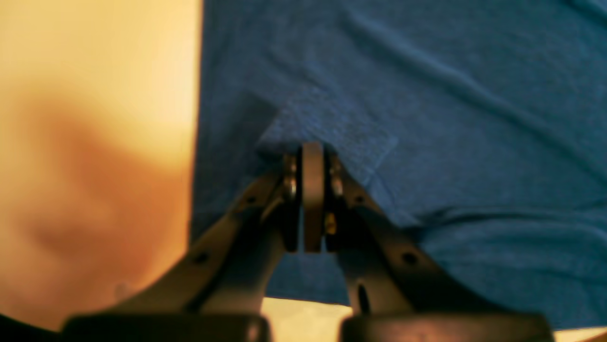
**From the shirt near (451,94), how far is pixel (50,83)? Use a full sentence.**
The Euclidean distance from the shirt near (451,94) to pixel (50,83) measures 28.9 centimetres.

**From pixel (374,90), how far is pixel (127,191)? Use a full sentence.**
The Euclidean distance from pixel (374,90) to pixel (127,191) measures 19.8 centimetres.

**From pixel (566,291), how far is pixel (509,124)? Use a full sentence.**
The Euclidean distance from pixel (566,291) to pixel (509,124) measures 14.1 centimetres.

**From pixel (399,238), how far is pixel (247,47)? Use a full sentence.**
The Euclidean distance from pixel (399,238) to pixel (247,47) measures 17.1 centimetres.

